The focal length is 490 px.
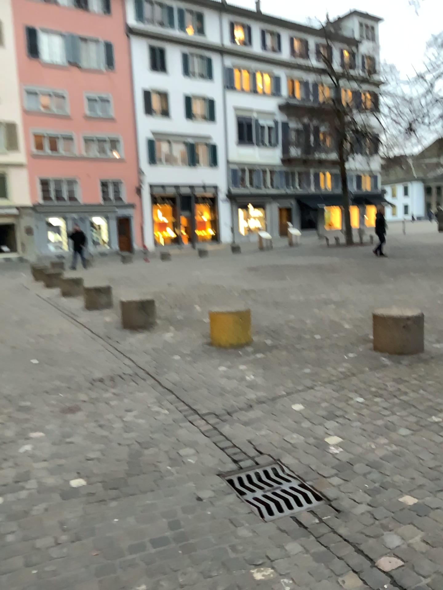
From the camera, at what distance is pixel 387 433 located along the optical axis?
3.10 metres

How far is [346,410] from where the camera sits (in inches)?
139

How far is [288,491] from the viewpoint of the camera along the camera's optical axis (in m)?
2.56

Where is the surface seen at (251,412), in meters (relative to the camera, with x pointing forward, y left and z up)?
(3.61, -0.23, -0.91)

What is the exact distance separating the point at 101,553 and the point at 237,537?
587 millimetres

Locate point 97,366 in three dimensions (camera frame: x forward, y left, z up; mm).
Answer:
(4871, 1225, -773)

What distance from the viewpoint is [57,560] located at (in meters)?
2.04

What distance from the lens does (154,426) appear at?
3420 mm

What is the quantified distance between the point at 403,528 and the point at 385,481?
0.40 m

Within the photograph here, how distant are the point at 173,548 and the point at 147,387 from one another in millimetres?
2245

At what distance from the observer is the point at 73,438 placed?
324cm

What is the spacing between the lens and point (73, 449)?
10.1 ft

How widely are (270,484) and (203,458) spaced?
48cm

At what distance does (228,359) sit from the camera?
484 cm

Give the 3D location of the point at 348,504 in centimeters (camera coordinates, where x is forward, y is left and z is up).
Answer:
(240, -62, -106)

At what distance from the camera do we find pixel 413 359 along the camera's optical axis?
14.7 ft
